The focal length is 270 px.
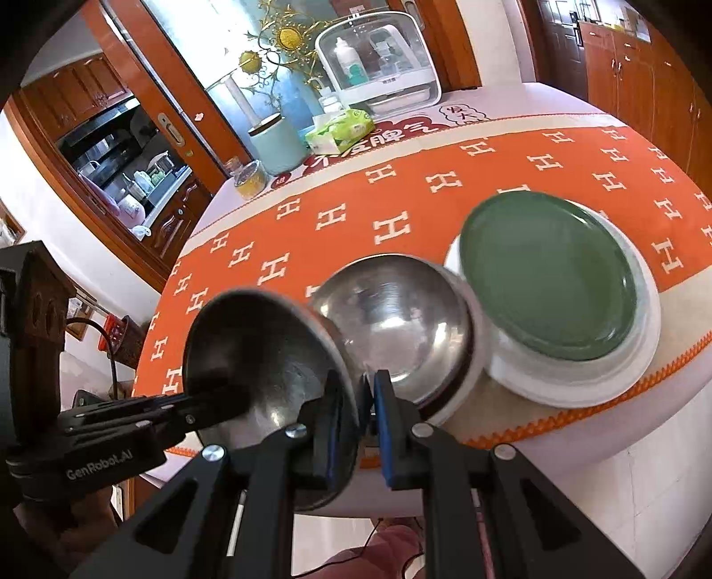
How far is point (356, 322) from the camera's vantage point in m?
0.198

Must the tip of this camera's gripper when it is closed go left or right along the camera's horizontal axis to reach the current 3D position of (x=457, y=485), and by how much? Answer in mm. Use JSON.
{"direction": "right", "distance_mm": 24}

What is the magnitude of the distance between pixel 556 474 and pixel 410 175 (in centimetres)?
41.5

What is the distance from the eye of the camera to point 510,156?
328 millimetres

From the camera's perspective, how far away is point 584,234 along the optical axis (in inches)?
7.26

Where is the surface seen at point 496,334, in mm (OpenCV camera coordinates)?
(103, 21, 182)

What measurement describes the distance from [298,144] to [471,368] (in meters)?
0.610

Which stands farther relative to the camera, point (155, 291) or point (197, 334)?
point (155, 291)

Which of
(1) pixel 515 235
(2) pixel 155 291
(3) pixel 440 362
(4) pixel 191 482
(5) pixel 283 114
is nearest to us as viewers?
(4) pixel 191 482

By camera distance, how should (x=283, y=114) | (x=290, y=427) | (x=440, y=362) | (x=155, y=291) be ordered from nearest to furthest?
(x=290, y=427) → (x=440, y=362) → (x=283, y=114) → (x=155, y=291)

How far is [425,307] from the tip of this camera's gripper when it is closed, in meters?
0.079

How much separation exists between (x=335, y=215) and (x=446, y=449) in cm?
36.8

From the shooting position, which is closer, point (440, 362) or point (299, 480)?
point (299, 480)

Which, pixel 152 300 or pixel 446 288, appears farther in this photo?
pixel 152 300

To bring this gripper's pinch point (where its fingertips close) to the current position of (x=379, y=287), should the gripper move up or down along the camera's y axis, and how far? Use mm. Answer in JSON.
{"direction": "up", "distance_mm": 50}

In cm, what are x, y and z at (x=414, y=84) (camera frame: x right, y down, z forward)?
(13.9, -53.4, 48.3)

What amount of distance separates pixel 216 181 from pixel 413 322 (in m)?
0.978

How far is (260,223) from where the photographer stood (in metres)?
0.473

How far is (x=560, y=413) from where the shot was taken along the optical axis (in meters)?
0.149

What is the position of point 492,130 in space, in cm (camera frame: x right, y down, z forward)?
(25.4, -33.1, 38.5)

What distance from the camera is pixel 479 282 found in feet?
0.638

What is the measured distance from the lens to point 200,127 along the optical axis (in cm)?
62.3

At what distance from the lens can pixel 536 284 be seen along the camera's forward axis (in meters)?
0.183

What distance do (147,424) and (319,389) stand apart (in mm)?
89

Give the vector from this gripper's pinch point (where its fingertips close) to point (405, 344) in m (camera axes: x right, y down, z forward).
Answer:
(0.032, -0.010, 0.056)

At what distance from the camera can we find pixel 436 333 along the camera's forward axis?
17.2 cm

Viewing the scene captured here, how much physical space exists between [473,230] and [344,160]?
38.3 centimetres
